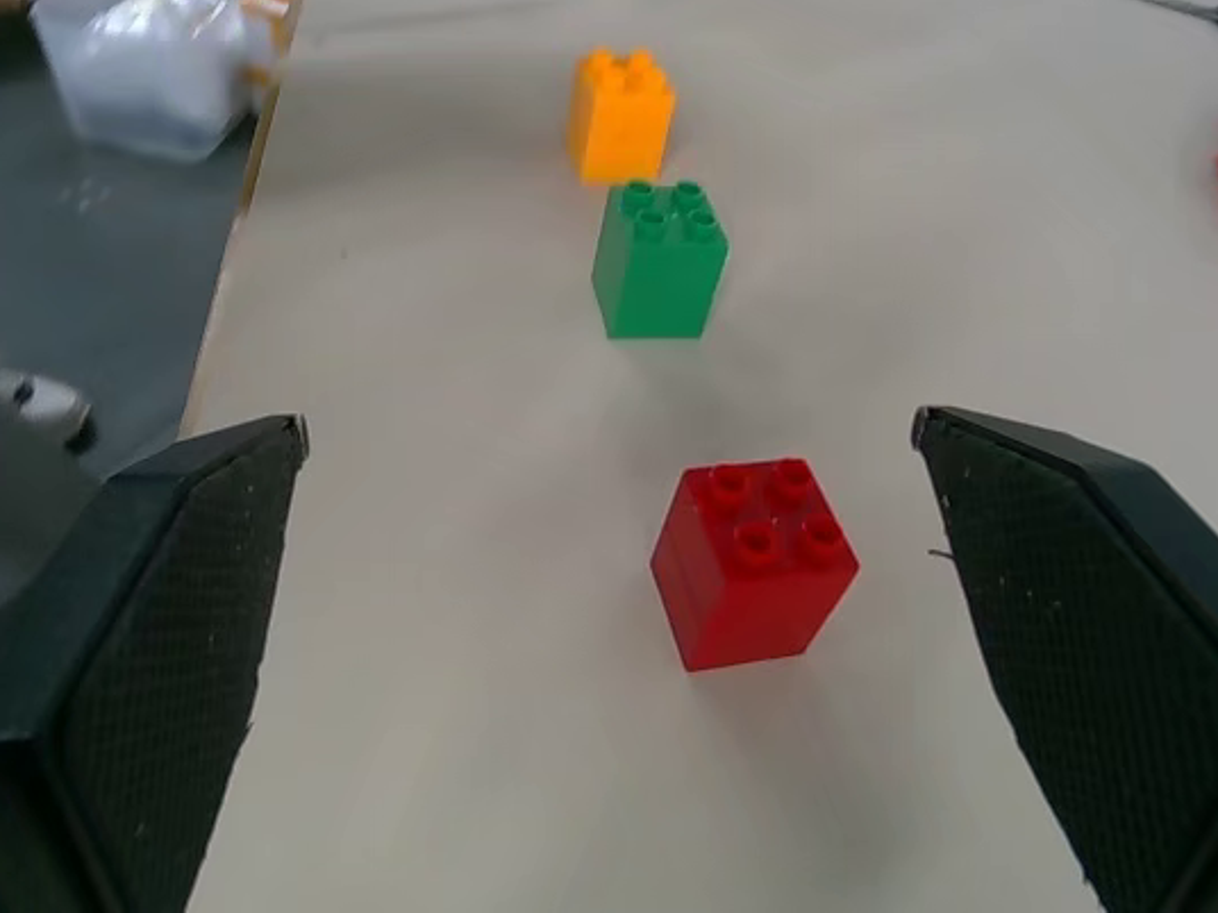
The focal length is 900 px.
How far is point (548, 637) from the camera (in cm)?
20.4
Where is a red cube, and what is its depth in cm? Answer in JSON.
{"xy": [751, 562], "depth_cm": 18.1}
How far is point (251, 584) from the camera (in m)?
0.09
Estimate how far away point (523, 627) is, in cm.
20.4
